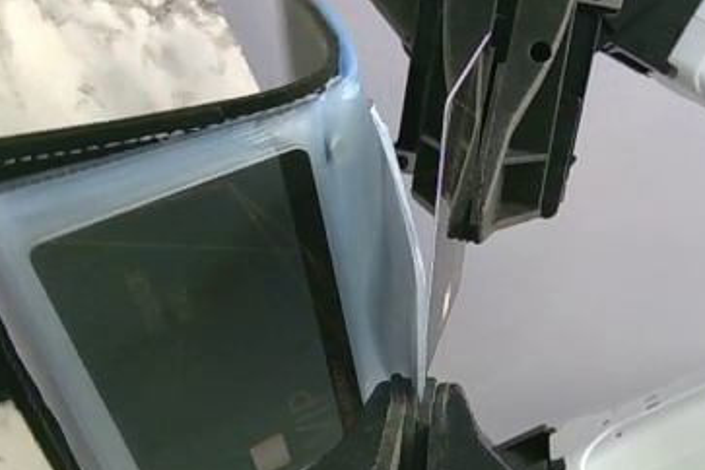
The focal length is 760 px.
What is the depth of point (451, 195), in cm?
24.4
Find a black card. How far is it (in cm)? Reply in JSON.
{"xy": [199, 307], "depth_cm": 14.7}
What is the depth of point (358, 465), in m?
0.097
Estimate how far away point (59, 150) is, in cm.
12.8
